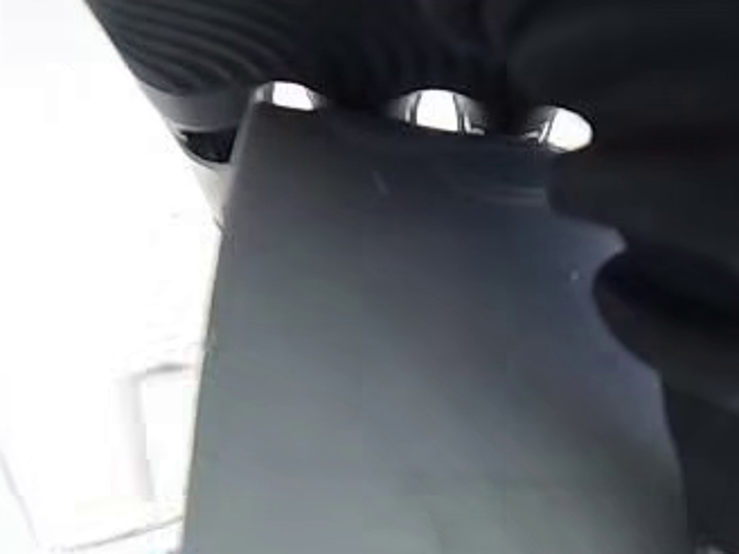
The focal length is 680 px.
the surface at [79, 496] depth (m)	0.879
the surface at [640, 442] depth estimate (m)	0.074
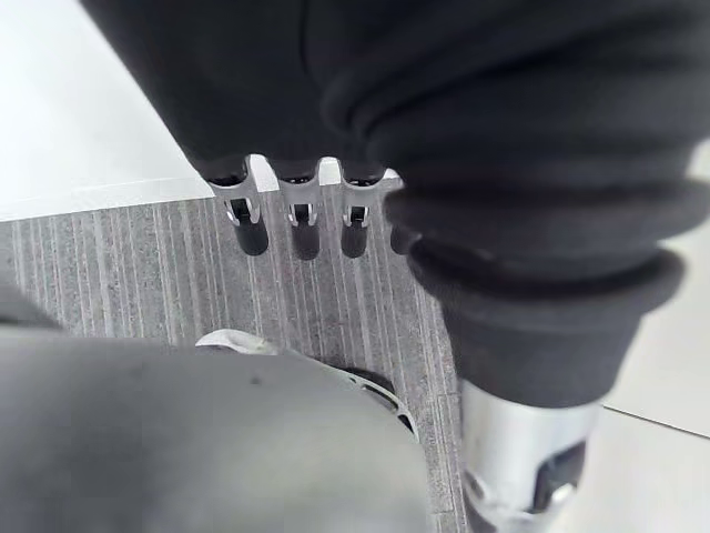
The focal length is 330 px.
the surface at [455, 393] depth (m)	0.586
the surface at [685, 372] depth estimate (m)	0.317
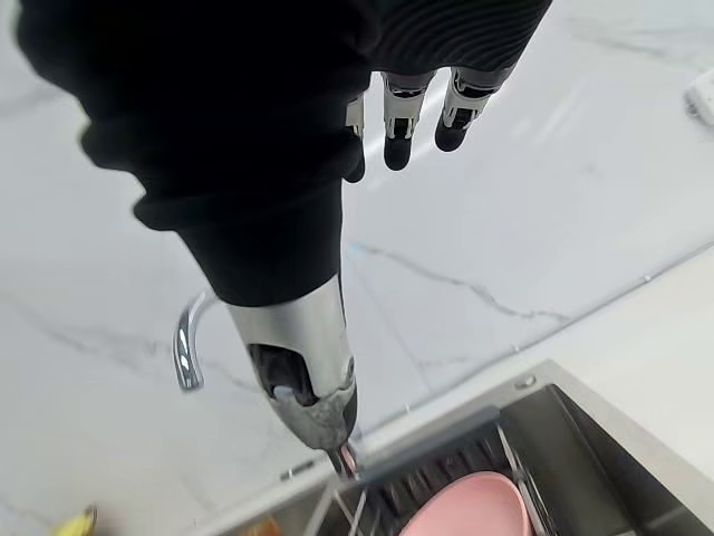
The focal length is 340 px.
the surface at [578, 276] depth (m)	0.517
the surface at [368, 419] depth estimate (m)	0.553
